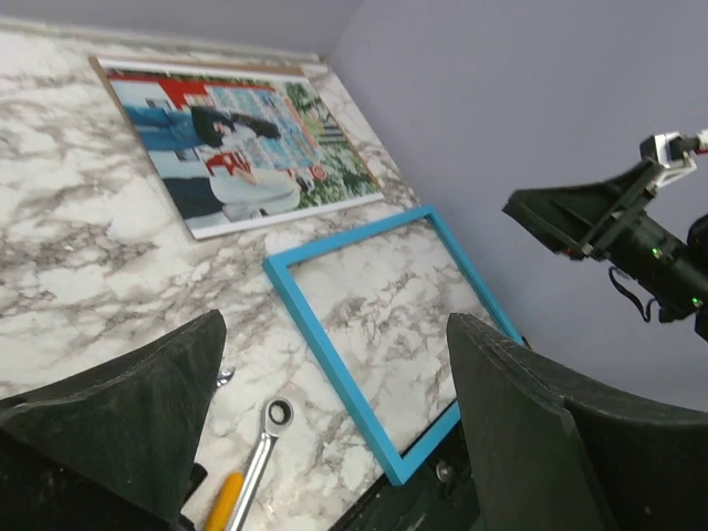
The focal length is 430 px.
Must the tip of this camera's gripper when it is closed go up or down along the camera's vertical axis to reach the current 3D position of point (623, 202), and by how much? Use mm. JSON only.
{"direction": "up", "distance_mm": 80}

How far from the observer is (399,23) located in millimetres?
857

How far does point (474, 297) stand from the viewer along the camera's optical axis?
0.858 m

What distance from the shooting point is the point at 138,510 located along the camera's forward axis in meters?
0.089

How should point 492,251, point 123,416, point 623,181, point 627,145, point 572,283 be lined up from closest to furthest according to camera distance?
1. point 123,416
2. point 623,181
3. point 627,145
4. point 572,283
5. point 492,251

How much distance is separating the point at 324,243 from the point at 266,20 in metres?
0.450

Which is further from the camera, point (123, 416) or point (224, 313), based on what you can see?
point (224, 313)

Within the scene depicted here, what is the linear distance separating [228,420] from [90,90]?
1.501ft

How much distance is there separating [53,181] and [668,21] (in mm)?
829

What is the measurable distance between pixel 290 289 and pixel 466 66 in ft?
1.799

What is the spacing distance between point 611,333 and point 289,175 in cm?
63.5

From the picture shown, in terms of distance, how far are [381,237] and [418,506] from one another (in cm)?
42.5

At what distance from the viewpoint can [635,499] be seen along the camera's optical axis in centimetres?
5.7

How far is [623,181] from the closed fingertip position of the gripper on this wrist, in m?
0.361

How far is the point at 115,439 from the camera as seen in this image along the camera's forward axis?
8.0cm

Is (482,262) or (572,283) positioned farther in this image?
(482,262)

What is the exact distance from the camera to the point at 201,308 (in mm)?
508

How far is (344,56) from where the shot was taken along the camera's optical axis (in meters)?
0.959

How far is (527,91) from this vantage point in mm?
749

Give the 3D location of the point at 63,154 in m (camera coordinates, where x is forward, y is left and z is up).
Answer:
(0.495, 0.339, 0.135)

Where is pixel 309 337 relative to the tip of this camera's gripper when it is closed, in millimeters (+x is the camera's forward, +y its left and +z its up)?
(420, 56, -69)

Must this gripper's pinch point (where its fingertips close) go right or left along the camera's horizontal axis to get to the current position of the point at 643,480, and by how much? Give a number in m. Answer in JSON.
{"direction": "right", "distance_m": 0.043}

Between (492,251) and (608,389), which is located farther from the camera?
(492,251)

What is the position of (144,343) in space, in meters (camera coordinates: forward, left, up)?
(0.450, 0.222, -0.076)

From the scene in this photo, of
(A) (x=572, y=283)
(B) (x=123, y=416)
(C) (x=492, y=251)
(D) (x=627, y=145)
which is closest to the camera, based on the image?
(B) (x=123, y=416)

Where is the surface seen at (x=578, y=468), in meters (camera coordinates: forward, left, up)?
(0.065, -0.034, -0.030)

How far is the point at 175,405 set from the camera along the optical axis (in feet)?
0.352
